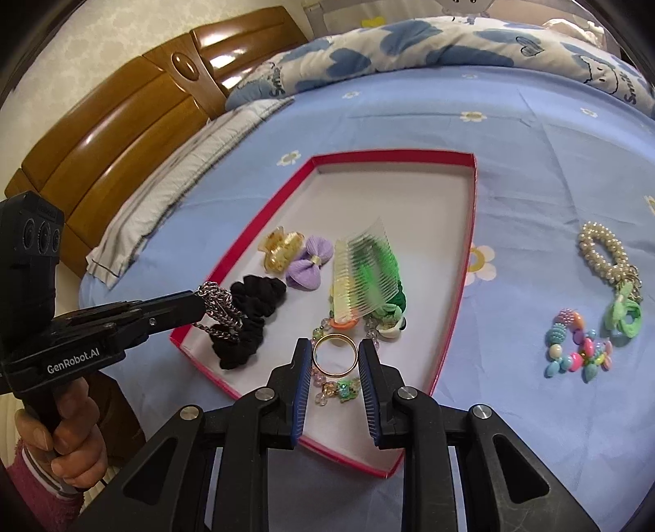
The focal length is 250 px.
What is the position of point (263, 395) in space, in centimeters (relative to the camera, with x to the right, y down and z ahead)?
(-2.4, 3.9, 7.8)

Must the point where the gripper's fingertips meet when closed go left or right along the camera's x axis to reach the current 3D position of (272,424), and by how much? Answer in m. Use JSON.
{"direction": "left", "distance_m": 0.020}

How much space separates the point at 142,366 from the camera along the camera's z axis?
0.22 metres

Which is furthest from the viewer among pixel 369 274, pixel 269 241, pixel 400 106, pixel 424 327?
pixel 400 106

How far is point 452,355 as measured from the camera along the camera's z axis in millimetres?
140

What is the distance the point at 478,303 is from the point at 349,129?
14.40 inches

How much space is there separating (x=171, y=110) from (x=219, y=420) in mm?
1117

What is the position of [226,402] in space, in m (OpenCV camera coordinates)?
(-0.082, 0.094, 0.166)

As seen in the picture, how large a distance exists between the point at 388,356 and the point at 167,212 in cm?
55.9

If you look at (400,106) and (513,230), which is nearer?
(513,230)

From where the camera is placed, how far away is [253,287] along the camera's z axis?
20.6 cm

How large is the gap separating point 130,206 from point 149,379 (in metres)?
0.56

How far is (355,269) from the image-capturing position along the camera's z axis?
18.8cm

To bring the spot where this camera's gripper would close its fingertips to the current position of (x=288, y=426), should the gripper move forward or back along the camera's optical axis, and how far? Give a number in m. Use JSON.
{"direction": "back", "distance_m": 0.060}

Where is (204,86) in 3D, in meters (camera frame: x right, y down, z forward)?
(-0.558, -0.839, 0.739)

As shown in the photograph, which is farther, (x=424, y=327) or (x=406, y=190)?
(x=406, y=190)

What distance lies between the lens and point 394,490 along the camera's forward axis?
0.10 meters

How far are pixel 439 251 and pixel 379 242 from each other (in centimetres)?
5.0

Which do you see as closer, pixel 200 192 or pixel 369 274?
pixel 369 274

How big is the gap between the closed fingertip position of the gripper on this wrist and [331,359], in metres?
0.04

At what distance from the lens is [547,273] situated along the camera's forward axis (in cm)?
14.1

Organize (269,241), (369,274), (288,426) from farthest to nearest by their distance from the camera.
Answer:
1. (269,241)
2. (369,274)
3. (288,426)

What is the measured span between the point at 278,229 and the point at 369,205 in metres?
0.10

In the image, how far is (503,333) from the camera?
134 mm

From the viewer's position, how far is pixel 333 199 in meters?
0.28

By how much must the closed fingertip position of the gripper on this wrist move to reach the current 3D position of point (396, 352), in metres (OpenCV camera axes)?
(0.039, 0.009, 0.024)

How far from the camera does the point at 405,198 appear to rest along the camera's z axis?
23.7 centimetres
